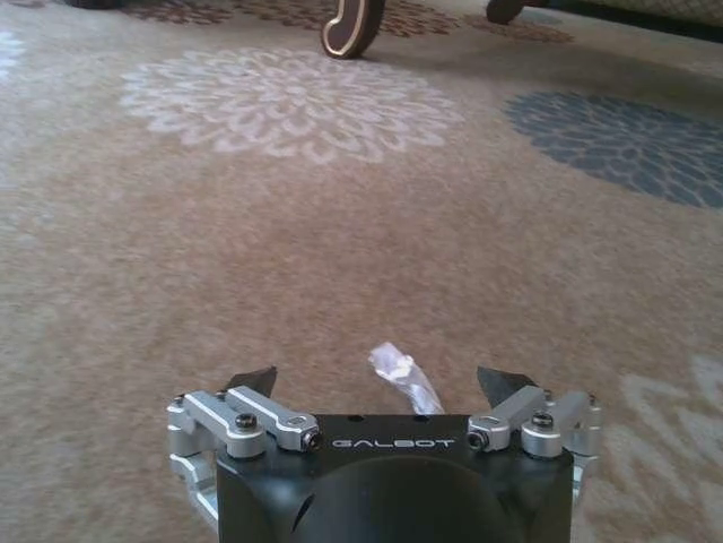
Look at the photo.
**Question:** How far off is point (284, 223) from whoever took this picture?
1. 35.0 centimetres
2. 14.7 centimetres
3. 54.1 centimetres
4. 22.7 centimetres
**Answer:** 1

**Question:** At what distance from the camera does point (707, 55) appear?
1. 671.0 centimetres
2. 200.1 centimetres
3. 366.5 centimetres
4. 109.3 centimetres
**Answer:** 4

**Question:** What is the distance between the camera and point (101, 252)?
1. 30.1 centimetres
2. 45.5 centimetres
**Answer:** 1

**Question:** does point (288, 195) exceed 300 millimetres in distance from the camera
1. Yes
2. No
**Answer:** 1

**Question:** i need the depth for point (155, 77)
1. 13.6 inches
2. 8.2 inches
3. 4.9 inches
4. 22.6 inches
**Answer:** 4

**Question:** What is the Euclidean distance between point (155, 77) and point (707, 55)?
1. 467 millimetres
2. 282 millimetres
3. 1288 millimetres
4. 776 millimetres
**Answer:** 3

